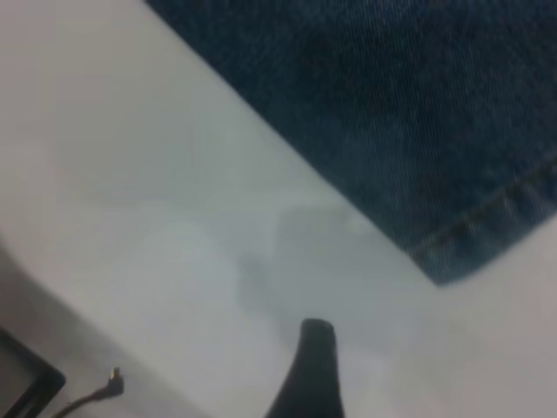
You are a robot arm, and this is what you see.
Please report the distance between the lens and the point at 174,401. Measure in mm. Looks like 221 millimetres.
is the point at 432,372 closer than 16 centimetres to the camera No
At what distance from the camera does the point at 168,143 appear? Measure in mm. Looks like 193 millimetres.
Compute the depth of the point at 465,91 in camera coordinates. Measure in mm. Close to 173 millimetres.
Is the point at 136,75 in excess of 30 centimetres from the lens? No
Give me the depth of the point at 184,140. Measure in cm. Around 19.2 centimetres.
